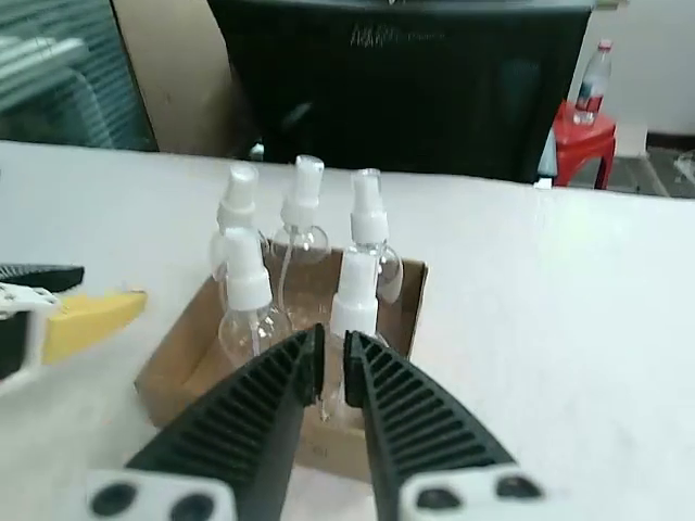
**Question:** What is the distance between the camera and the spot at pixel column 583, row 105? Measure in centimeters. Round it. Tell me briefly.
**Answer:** The depth of the spot at pixel column 583, row 105 is 135 cm.

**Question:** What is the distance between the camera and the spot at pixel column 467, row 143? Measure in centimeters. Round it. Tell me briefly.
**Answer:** The depth of the spot at pixel column 467, row 143 is 69 cm.

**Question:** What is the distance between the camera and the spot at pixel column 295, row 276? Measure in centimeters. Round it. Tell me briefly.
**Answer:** The depth of the spot at pixel column 295, row 276 is 37 cm.

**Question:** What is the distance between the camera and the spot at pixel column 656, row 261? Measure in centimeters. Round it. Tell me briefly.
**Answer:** The depth of the spot at pixel column 656, row 261 is 45 cm.

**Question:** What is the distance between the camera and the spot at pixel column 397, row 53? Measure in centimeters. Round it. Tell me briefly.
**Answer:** The depth of the spot at pixel column 397, row 53 is 58 cm.

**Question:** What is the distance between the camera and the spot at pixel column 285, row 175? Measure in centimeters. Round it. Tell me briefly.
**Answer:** The depth of the spot at pixel column 285, row 175 is 58 cm.

